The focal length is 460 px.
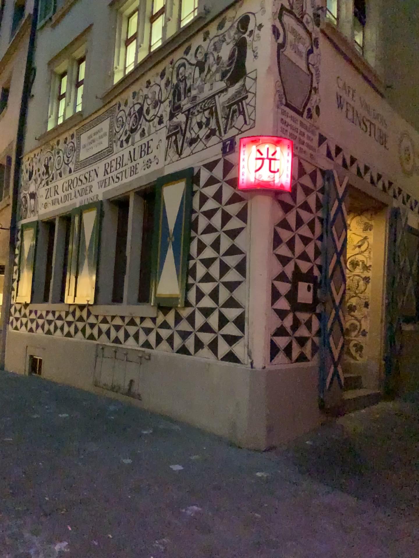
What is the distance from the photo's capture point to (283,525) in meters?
2.76

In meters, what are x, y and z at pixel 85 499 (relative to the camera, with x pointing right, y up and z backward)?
(-0.79, -1.45, -2.97)

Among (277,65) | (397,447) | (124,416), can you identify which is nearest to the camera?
(397,447)

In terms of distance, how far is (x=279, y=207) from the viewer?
4574mm

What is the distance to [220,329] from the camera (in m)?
4.66

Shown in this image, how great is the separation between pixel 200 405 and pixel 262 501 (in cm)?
175

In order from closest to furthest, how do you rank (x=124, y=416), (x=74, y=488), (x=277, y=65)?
(x=74, y=488) → (x=277, y=65) → (x=124, y=416)

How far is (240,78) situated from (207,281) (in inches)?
82.1

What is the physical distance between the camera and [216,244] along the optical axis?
189 inches

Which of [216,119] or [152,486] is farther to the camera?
[216,119]

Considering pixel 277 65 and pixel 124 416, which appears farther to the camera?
pixel 124 416

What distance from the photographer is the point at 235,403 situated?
4.38 metres

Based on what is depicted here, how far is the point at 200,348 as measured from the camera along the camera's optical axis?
4.84 m

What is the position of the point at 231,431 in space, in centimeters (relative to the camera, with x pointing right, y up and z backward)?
(21, -150, -437)

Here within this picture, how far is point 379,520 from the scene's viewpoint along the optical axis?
112 inches

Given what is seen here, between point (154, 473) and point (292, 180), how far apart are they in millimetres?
2952

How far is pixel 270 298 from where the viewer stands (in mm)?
4473

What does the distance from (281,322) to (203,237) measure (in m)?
1.22

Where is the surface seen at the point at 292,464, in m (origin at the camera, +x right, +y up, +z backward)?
(0.69, -1.58, -3.83)

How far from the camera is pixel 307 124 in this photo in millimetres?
4793

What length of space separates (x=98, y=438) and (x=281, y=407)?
1737mm

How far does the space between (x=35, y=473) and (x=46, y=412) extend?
5.52 ft
